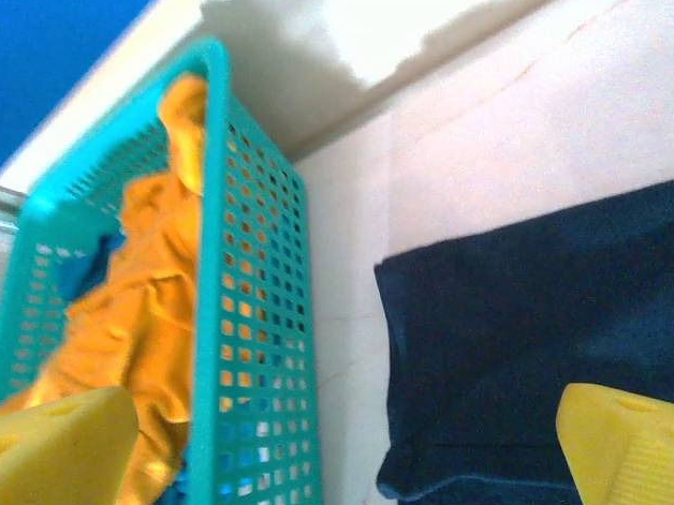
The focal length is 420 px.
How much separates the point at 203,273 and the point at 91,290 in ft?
0.73

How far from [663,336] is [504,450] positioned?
0.07m

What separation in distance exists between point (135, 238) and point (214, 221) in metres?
0.16

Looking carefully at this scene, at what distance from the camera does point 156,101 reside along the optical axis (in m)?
0.26

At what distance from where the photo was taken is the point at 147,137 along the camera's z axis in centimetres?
28.4

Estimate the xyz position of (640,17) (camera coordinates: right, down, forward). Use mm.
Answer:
(141, -109, 194)

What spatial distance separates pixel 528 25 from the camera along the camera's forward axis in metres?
0.23

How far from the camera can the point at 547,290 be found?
18.5 centimetres

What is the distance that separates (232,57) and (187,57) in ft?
0.11

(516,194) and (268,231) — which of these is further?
(268,231)

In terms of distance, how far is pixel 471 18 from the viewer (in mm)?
246

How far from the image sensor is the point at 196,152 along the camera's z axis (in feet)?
0.68

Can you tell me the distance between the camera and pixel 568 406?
90mm

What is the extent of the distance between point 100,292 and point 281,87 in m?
0.17

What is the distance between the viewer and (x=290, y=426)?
0.708 ft

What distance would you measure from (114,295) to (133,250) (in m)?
0.03

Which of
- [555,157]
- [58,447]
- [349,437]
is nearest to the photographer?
[58,447]

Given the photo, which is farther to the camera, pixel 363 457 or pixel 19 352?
pixel 19 352

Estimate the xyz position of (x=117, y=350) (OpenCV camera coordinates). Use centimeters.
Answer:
(-11.1, 5.0, 21.3)

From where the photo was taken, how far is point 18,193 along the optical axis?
0.35 metres

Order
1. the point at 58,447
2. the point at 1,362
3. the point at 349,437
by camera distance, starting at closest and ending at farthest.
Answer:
the point at 58,447 → the point at 349,437 → the point at 1,362

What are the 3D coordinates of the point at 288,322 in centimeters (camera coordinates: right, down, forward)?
(-2.7, 3.9, 23.8)

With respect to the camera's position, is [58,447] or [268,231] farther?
[268,231]
